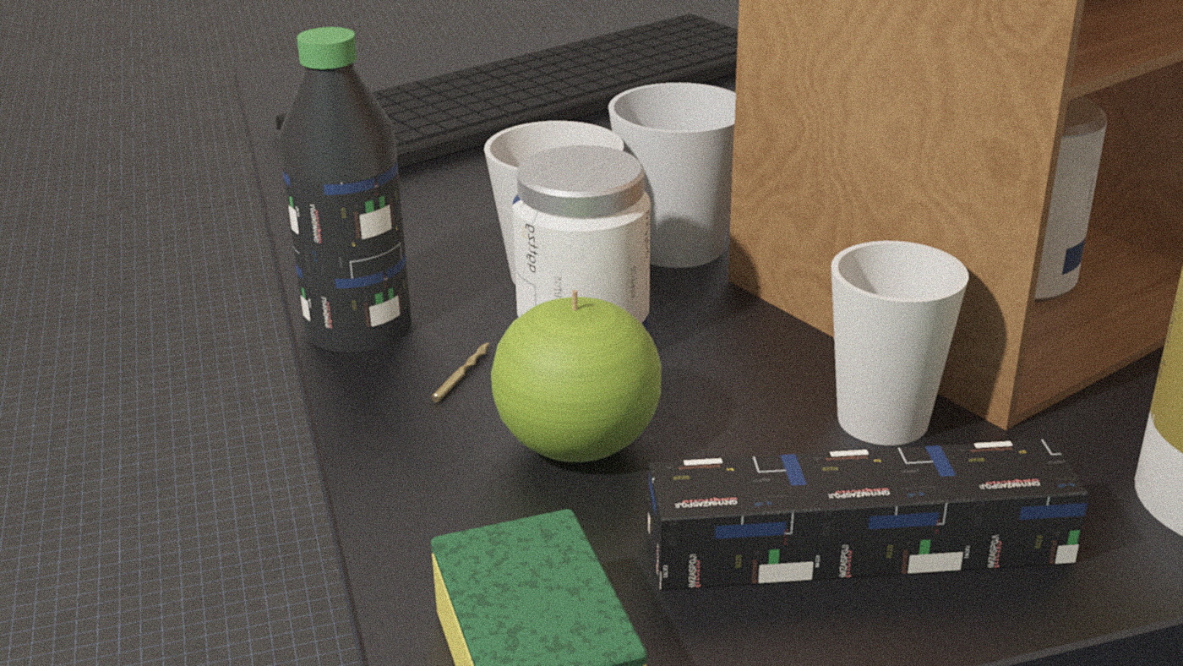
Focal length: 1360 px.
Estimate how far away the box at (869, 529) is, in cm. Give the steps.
Physical size ≈ 5.5 cm
Edge pixels: (865, 450), (872, 574)
Size in pixels = √((872 − 865)² + (574 − 450)²) = 124 px
Distance = focal length × physical size ÷ size in pixels = 1360 × 5.5 ÷ 124 = 60.3 cm
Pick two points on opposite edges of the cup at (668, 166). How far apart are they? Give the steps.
Physical size ≈ 12.1 cm
Edge pixels: (665, 266), (672, 83)
Size in pixels = √((672 − 665)² + (266 − 83)²) = 183 px
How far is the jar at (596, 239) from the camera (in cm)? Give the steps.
Physical size ≈ 7.2 cm
Edge pixels: (514, 239), (649, 239)
Size in pixels = 649 − 514 = 135 px
Distance = focal length × physical size ÷ size in pixels = 1360 × 7.2 ÷ 135 = 72.5 cm
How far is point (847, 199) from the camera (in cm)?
73.9
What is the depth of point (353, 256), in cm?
74.6
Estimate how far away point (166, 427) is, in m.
1.978
